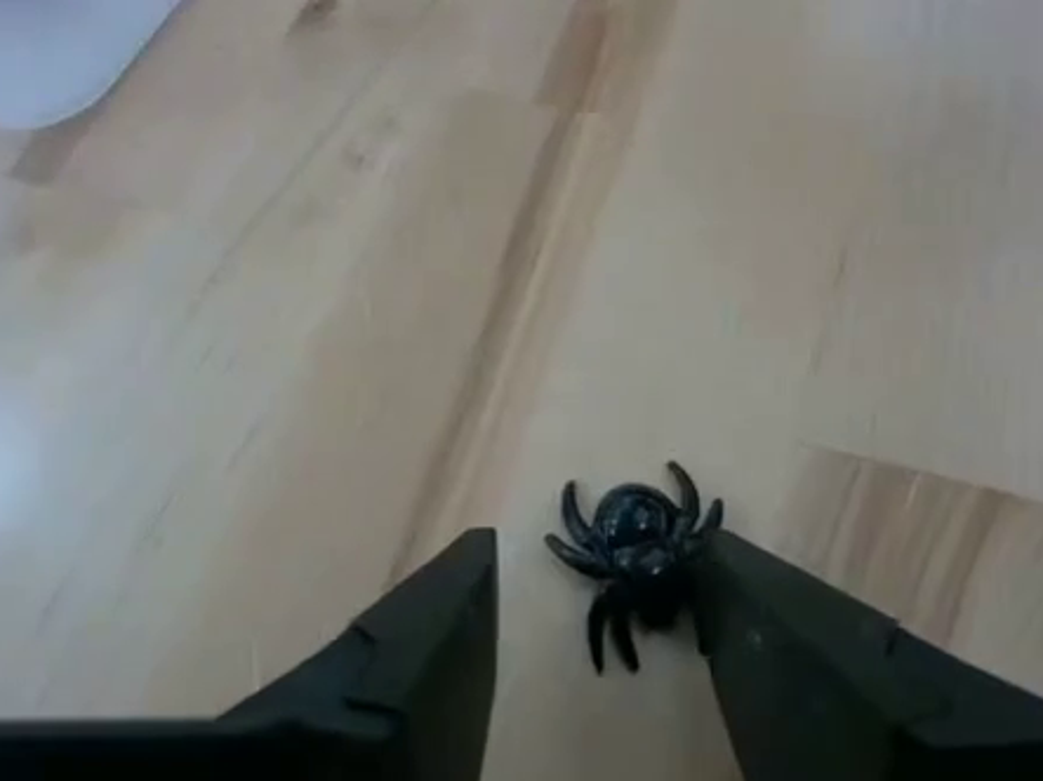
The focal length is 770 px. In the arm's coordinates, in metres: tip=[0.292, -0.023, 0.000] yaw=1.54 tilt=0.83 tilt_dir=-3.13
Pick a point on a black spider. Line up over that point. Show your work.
Black spider: pixel (632, 546)
Where the gripper would land: (601, 578)
Error right in the picture ≈ 0.005 m
Error up in the picture ≈ 0.005 m
Picture right, in the arm's axes = (cos(yaw), sin(yaw)) = (cos(1.54), sin(1.54)) = (0.031, 1.000)
Picture up, in the arm's axes = (-sin(yaw), cos(yaw)) = (-1.000, 0.031)
Move = error right × picture right + error up × picture up = 0.005 × (0.031, 1.000) + 0.005 × (-1.000, 0.031) = (-0.005, 0.005) m
New position = tip + move = (0.292, -0.023) + (-0.005, 0.005) = (0.287, -0.018) m
Length of the move = √((-0.005)² + 0.005²) = 0.007 m
Lined up before moving (within 0.02 m)? 0.007 < 0.02, so yes
